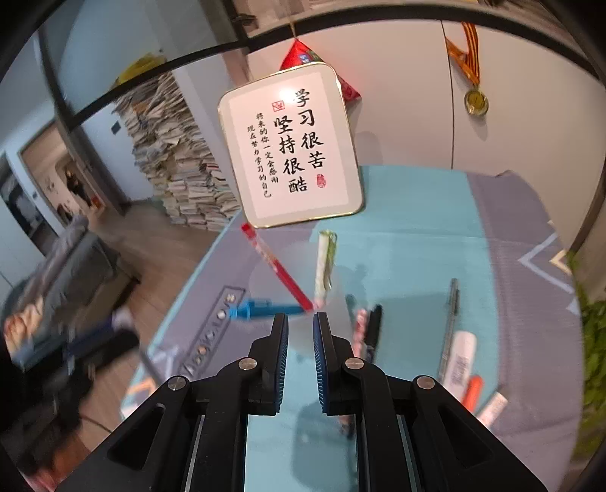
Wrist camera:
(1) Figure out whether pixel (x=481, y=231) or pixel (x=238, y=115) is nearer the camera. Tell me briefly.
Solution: Pixel (x=481, y=231), it seems.
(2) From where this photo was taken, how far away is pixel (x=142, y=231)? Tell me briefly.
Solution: About 182.6 centimetres from the camera.
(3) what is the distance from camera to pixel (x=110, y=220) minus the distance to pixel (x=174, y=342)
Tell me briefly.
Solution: 232.5 centimetres farther.
